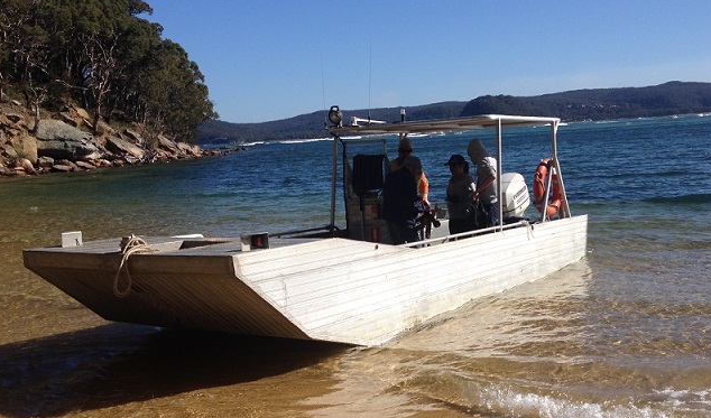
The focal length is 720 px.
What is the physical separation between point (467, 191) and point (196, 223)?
37.6ft

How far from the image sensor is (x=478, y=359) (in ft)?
22.6

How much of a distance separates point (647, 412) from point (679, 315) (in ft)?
10.5

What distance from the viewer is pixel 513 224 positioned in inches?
378

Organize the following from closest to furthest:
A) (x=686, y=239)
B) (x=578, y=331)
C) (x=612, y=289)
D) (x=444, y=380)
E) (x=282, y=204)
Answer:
(x=444, y=380) → (x=578, y=331) → (x=612, y=289) → (x=686, y=239) → (x=282, y=204)

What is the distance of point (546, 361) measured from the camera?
6.75 metres

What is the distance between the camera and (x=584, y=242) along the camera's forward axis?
11.8 metres

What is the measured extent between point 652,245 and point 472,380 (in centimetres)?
841

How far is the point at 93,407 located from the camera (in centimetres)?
597

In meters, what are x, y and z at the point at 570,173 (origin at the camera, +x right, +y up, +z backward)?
(10.51, 1.75, -34.93)

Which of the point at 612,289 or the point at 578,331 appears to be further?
the point at 612,289

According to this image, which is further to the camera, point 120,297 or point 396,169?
point 396,169

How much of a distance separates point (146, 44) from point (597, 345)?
2697 inches

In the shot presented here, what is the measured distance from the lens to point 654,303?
8.86 metres

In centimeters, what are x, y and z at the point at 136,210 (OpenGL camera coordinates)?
(-711, -3, -2370)

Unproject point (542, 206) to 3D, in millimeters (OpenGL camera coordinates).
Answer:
(2876, 34, -11022)

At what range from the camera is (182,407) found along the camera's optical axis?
19.4 ft

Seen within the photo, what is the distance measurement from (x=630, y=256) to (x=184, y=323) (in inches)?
331

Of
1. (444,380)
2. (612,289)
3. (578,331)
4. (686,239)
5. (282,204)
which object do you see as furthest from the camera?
(282,204)

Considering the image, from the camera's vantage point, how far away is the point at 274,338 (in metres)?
7.72

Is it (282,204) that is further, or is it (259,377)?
(282,204)

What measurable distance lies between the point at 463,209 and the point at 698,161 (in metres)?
31.4

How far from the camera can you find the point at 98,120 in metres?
62.5
